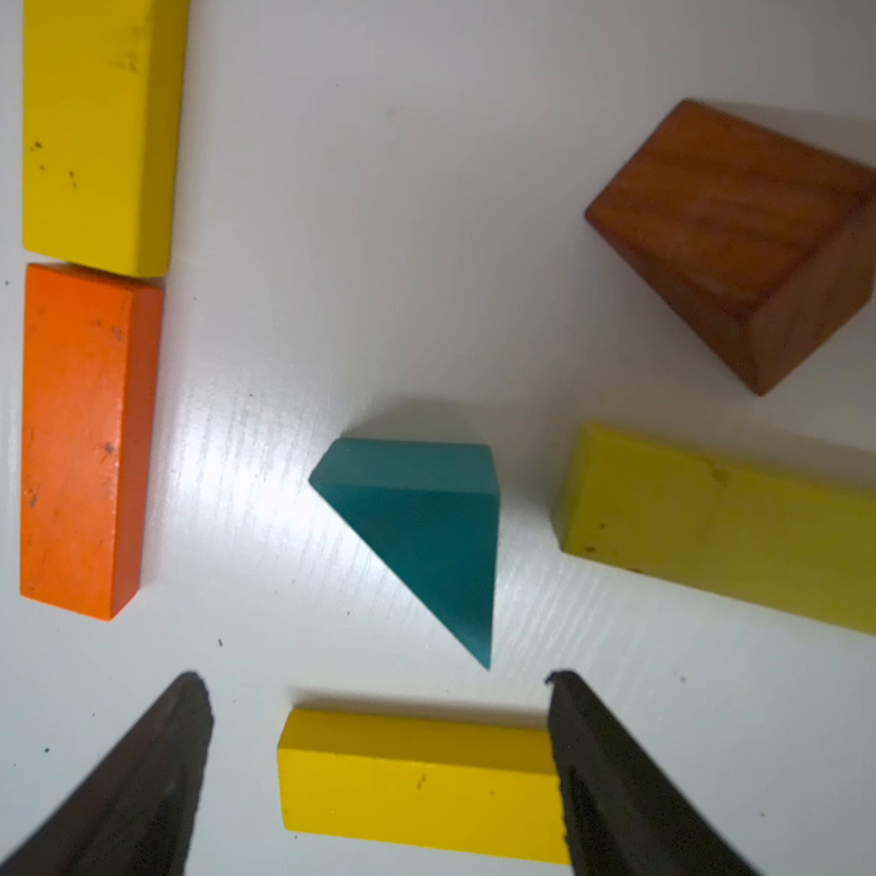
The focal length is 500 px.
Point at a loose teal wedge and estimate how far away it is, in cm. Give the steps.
Location: (417, 522)
Edges: (393, 572), (495, 475)
Size in the image = sqrt((495 - 393)^2 + (572 - 475)^2) = 141 px
Actual size ≈ 3.0 cm
Depth = focal length * actual size / size in the image = 500 * 3.0 / 141 = 10.6 cm
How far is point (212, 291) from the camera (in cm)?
13.2
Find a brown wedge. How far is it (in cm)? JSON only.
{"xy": [746, 242], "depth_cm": 9.7}
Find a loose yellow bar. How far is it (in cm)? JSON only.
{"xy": [417, 780], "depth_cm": 14.9}
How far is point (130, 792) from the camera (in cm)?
6.9
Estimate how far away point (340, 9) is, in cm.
11.3
